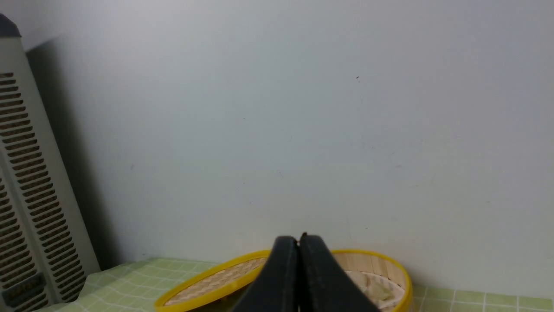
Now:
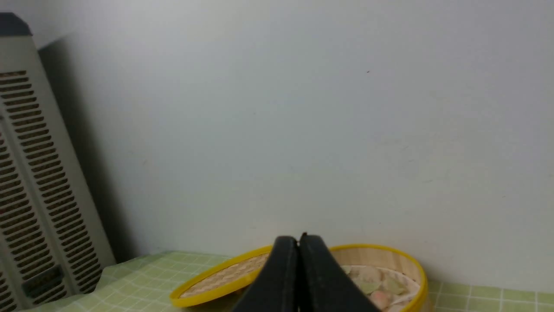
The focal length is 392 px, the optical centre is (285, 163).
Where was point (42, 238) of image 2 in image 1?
[24, 245]
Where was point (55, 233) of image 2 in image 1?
[38, 240]
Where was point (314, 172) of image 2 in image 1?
[301, 178]
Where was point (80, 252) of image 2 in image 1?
[63, 259]
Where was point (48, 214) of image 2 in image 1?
[31, 220]
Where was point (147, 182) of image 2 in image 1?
[133, 188]
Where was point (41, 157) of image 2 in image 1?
[26, 161]
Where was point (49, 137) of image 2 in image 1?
[35, 140]
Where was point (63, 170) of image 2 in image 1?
[48, 175]
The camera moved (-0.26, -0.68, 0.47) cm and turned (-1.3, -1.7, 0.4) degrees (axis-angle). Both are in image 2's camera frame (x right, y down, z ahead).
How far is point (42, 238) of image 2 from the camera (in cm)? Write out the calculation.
In image 1: (24, 245)
Lens distortion: small
Without the rotation = (24, 245) rotated by (1.3, 1.7, -0.4) degrees = (42, 236)
Disparity in y = 236 - 238 = -2 px, too small to triangulate
Depth by eye: about 99.6 cm
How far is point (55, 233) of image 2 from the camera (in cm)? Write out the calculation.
In image 1: (38, 240)
Lens distortion: small
Without the rotation = (38, 240) rotated by (1.3, 1.7, -0.4) degrees = (55, 231)
Disparity in y = 231 - 233 = -2 px, too small to triangulate
Depth by eye: about 102.6 cm
